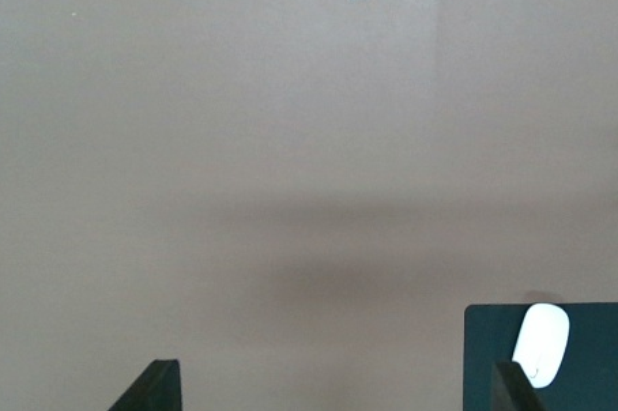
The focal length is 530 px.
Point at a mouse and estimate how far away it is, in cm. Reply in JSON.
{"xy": [543, 338], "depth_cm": 64.8}
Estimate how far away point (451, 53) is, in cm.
60.3
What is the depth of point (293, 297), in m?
0.659
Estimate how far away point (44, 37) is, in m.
0.603
